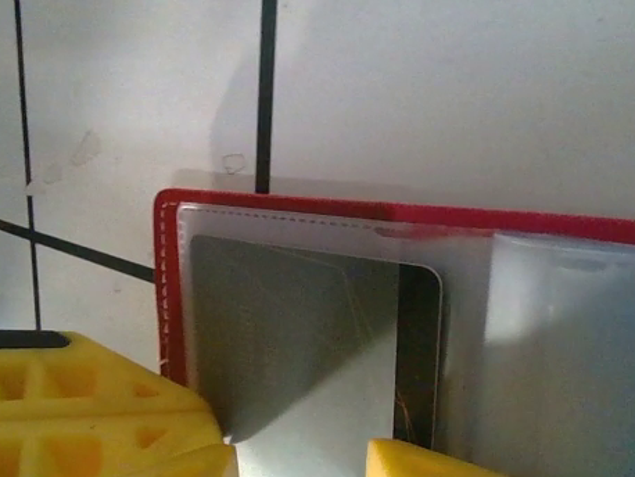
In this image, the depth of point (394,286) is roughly 8.9 cm.
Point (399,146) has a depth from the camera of 9.0 cm.
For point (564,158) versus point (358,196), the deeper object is point (358,196).
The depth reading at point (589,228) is 7.3 cm.
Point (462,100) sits 8.3 cm from the camera.
